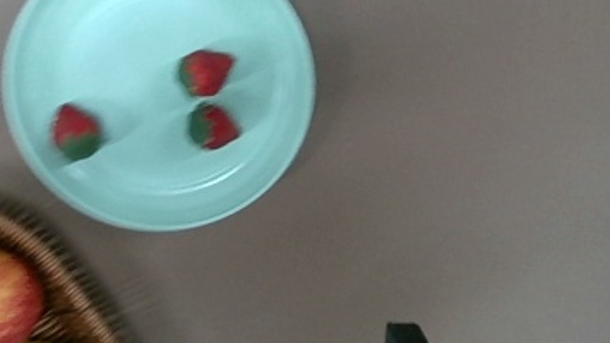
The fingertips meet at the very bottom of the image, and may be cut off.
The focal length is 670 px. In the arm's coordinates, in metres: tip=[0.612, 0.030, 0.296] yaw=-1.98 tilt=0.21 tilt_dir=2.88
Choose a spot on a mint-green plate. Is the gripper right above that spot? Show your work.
Mint-green plate: pixel (103, 33)
Spot straight below the gripper: (203, 56)
Offset right in the picture ≈ -0.065 m
Offset up in the picture ≈ 0.013 m
Picture right, in the arm's axes = (cos(yaw), sin(yaw)) = (cos(-1.98), sin(-1.98)) = (-0.398, -0.917)
Picture up, in the arm's axes = (-sin(yaw), cos(yaw)) = (0.917, -0.398)
Move = offset right × picture right + offset up × picture up = -0.065 × (-0.398, -0.917) + 0.013 × (0.917, -0.398) = (0.038, 0.054) m
Goal = tip + move = (0.612, 0.030) + (0.038, 0.054) = (0.650, 0.084) m
Distance to move = √(0.038² + 0.054²) = 0.066 m
Lined up (within 0.02 m)? 0.066 ≥ 0.02, so no
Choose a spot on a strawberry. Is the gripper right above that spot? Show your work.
Strawberry: pixel (215, 129)
Spot straight below the gripper: (203, 56)
Offset right in the picture ≈ 0.007 m
Offset up in the picture ≈ -0.048 m
Picture right, in the arm's axes = (cos(yaw), sin(yaw)) = (cos(-1.98), sin(-1.98)) = (-0.398, -0.917)
Picture up, in the arm's axes = (-sin(yaw), cos(yaw)) = (0.917, -0.398)
Move = offset right × picture right + offset up × picture up = 0.007 × (-0.398, -0.917) + (-0.048) × (0.917, -0.398) = (-0.047, 0.013) m
Goal = tip + move = (0.612, 0.030) + (-0.047, 0.013) = (0.565, 0.043) m
Distance to move = √((-0.047)² + 0.013²) = 0.049 m
Lined up (within 0.02 m)? 0.049 ≥ 0.02, so no
